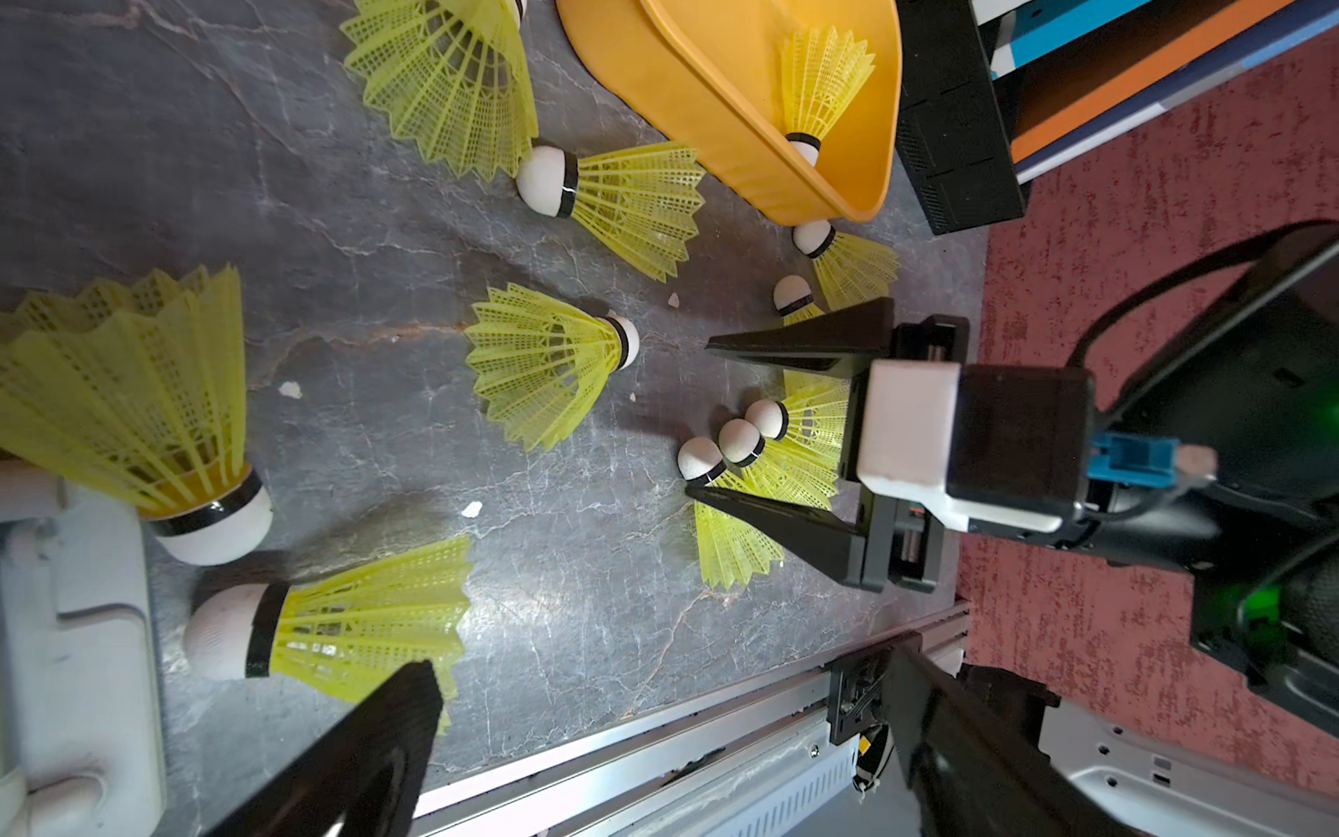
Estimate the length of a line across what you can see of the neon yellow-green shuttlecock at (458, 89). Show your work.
Physical span ≈ 6.2 cm
Edges: (365, 89), (531, 89)
Apparent span = 531 - 365 = 166 px
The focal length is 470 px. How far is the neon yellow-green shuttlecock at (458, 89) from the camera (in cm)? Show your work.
Distance = focal length × physical span / apparent span = 470 × 6.2 / 166 = 17.6 cm
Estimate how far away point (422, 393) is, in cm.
19.4
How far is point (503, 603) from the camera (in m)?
0.22
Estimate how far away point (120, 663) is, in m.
0.13
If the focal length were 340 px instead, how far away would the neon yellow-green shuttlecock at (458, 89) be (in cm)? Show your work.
Distance = focal length × physical span / apparent span = 340 × 6.2 / 166 = 12.7 cm
